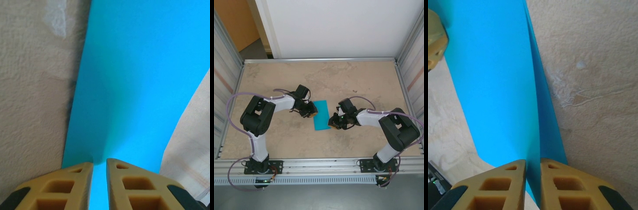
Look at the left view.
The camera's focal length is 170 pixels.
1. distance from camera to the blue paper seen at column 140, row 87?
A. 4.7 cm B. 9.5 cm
B
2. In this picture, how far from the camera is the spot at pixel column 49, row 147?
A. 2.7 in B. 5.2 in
A
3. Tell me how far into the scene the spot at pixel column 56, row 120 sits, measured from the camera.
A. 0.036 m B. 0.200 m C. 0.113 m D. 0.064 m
D
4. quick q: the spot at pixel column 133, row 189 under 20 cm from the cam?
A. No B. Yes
B
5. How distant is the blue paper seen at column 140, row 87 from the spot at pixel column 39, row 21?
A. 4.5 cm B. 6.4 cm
B
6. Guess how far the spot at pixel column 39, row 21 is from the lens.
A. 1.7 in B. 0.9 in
A
